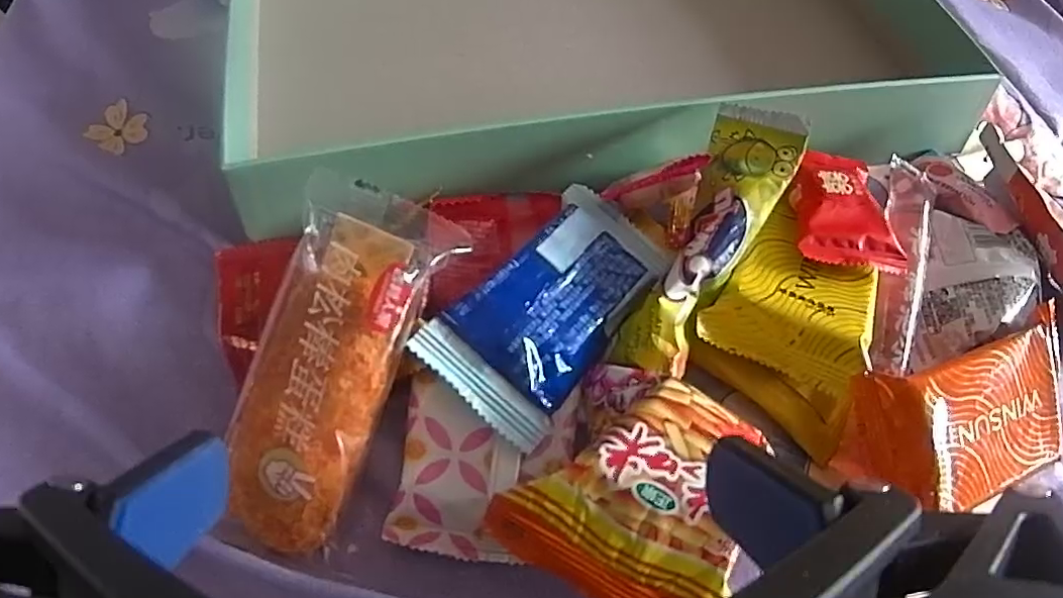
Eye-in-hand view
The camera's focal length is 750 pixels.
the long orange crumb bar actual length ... 13 centimetres
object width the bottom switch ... Not in view
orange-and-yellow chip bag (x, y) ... 618,519
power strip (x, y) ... No power strip in view
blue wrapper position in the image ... 537,317
